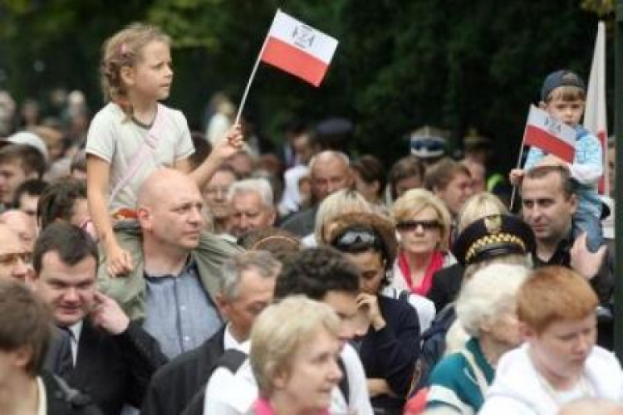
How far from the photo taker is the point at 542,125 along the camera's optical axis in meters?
13.7

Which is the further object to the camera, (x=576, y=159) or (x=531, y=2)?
(x=531, y=2)

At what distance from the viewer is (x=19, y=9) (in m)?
39.0

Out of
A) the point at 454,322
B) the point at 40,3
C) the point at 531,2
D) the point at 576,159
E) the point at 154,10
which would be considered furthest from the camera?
the point at 40,3

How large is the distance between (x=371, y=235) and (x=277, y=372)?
3277 millimetres

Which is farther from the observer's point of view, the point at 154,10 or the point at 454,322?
the point at 154,10

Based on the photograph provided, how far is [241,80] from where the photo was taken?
3259 centimetres

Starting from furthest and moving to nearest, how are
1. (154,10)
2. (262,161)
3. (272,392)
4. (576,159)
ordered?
(154,10) → (262,161) → (576,159) → (272,392)

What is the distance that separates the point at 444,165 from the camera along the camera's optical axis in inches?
677

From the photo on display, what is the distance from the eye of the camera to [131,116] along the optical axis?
1224 cm

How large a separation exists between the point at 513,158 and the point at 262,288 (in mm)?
11866

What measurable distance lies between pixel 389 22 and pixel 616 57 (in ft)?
39.4

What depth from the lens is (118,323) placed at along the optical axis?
35.0 ft

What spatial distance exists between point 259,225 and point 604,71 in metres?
2.75

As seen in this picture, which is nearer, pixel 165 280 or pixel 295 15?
pixel 165 280

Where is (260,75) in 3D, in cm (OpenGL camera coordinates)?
(-60, 153, -2761)

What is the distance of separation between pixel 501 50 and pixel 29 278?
33.6ft

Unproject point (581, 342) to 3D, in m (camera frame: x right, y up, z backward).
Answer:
(1.00, -0.50, -8.76)

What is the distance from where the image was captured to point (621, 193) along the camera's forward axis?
11.2 metres

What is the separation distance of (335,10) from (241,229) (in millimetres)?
8917

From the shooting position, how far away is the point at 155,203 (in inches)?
442

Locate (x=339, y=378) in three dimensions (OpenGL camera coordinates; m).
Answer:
(0.10, -0.62, -8.56)

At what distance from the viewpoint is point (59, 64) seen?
183 feet
